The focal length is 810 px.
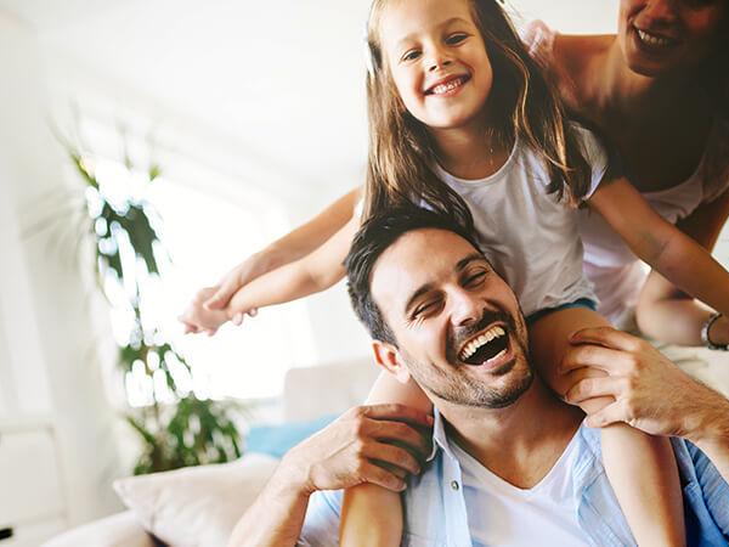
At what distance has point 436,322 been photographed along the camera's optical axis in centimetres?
116

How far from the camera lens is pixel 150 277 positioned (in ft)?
6.69

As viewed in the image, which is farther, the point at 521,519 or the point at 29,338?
the point at 29,338

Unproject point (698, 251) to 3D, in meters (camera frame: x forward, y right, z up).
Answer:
(1.15, 0.47, 0.03)

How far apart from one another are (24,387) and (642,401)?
1.99 m

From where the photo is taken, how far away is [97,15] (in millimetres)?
1778

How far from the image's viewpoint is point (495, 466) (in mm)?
1215

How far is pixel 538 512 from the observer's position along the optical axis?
1181mm

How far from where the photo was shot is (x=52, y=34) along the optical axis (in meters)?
1.89

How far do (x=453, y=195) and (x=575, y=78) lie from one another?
248 millimetres

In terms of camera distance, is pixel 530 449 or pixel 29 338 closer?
pixel 530 449

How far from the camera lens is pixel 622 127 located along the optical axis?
3.90ft

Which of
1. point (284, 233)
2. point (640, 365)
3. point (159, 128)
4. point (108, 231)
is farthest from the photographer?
point (108, 231)

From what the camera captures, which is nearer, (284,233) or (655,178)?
(655,178)

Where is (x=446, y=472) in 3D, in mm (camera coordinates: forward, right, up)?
(1238, 125, -302)

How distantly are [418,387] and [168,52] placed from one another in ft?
3.17

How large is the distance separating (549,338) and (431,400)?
20 cm

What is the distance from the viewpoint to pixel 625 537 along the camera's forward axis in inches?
43.7

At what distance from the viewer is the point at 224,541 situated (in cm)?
164

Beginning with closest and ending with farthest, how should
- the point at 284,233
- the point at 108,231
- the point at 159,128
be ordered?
the point at 284,233 < the point at 159,128 < the point at 108,231

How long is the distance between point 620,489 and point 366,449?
0.38m

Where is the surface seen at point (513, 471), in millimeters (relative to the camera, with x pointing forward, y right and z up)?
(1204, 221, -292)

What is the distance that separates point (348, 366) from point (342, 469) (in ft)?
1.25
